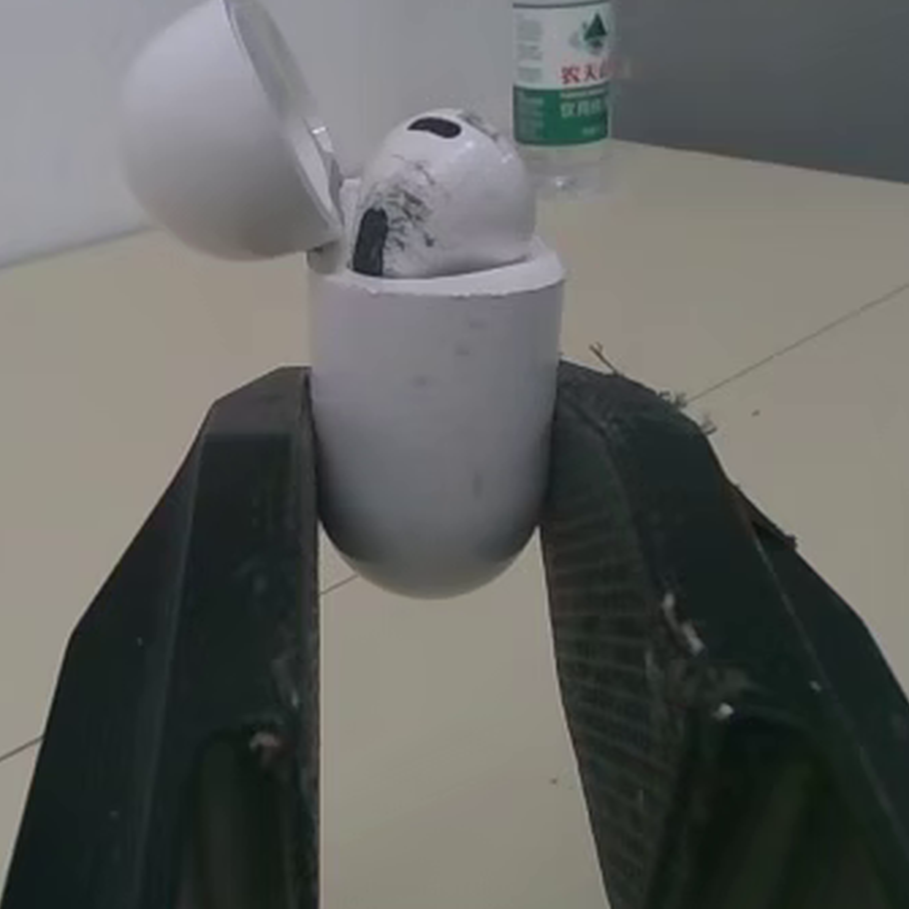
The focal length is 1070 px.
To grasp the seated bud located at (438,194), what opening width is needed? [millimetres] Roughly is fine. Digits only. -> 14
